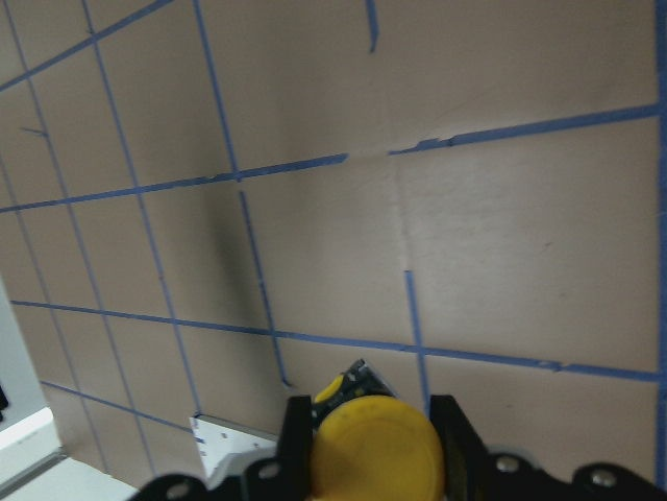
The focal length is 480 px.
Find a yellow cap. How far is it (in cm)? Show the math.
Location: (376, 446)
Edges: (313, 448), (441, 448)
Apparent size = 441 - 313 = 128 px
Physical size ≈ 3.6 cm
Distance from the camera = focal length × physical size / apparent size = 480 × 3.6 / 128 = 13.5 cm
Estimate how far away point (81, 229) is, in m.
0.954
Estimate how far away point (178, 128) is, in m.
0.704
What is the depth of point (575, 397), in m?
0.496
